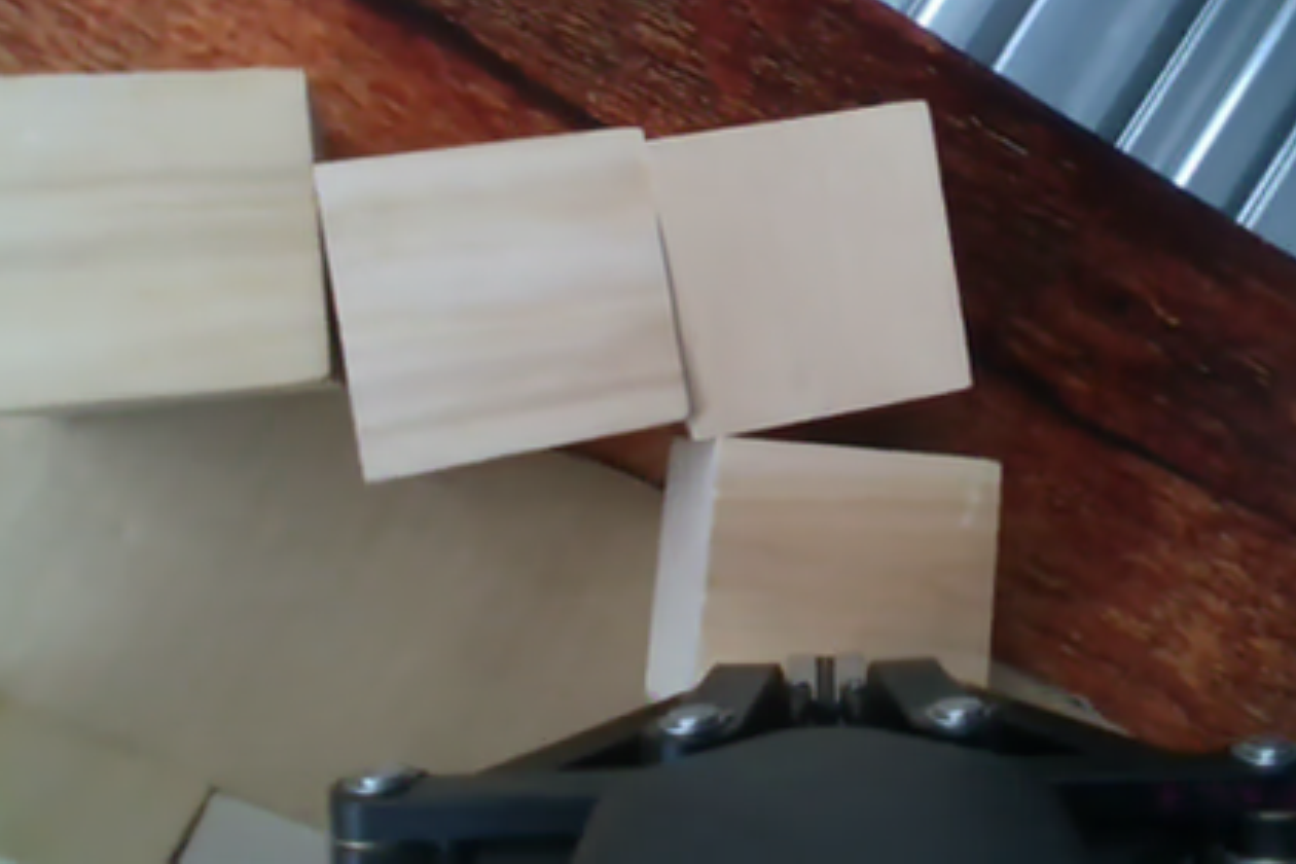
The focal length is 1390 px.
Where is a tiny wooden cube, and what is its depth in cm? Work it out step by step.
Pixel: (124, 180)
Edge pixels: (123, 74), (139, 404)
Size in pixels = √((139 - 123)² + (404 - 74)²) = 330 px
Real size ≈ 5.8 cm
Distance from the camera = focal length × real size / size in pixels = 1390 × 5.8 / 330 = 24.4 cm
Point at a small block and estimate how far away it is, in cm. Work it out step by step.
Pixel: (803, 199)
Edge pixels: (787, 123), (832, 416)
Size in pixels = √((832 - 787)² + (416 - 123)²) = 296 px
Real size ≈ 5.9 cm
Distance from the camera = focal length × real size / size in pixels = 1390 × 5.9 / 296 = 27.7 cm
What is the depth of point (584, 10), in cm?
32.2
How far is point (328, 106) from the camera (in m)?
0.310
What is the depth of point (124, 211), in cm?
24.4
